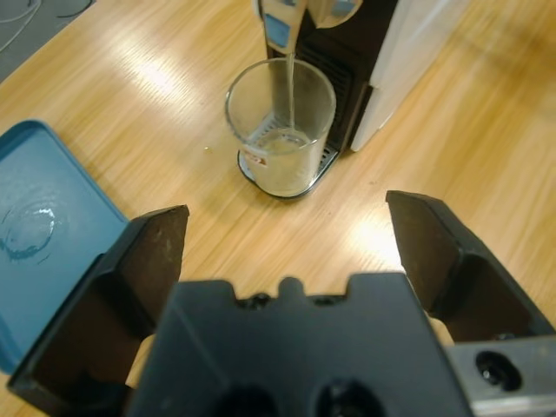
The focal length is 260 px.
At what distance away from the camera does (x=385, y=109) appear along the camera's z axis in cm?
24.1

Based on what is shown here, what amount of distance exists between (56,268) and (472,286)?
12.96 inches

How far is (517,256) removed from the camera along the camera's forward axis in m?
0.247

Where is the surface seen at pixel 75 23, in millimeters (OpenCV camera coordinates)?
(-279, -270, 332)

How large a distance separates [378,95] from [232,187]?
15.8 centimetres

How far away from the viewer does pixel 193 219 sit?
263 millimetres

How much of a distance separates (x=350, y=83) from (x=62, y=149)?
1.007ft

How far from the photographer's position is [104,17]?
333 millimetres

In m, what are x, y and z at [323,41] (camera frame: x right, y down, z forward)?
(0.025, -0.116, 0.162)

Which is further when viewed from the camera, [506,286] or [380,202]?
[380,202]

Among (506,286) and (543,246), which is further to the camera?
(543,246)

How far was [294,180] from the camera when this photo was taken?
0.213 metres

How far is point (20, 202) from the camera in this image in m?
0.268

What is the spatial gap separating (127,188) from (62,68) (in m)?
0.196

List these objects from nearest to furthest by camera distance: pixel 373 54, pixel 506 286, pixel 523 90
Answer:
1. pixel 506 286
2. pixel 373 54
3. pixel 523 90

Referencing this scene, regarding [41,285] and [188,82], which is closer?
[41,285]

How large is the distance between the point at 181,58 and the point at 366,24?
0.262 meters

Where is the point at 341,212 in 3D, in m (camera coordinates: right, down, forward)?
(0.059, -0.013, 0.262)

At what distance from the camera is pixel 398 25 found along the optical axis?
0.130 m

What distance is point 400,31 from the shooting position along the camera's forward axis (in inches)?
5.20

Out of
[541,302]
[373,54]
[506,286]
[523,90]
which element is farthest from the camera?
[523,90]

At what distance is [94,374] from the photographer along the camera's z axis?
6.6 cm

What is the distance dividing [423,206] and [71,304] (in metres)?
0.108
